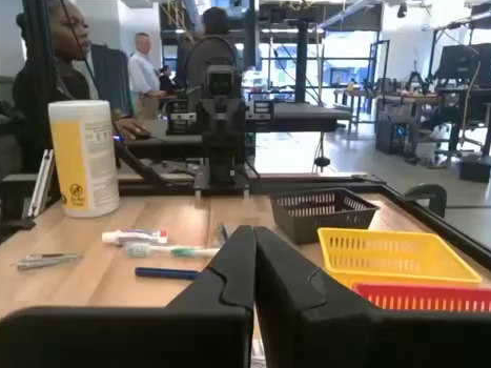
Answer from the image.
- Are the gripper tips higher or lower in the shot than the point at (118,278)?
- higher
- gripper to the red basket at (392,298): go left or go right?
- right
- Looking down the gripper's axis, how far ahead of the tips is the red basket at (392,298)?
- 17.5 centimetres
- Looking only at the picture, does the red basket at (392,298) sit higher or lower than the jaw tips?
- lower
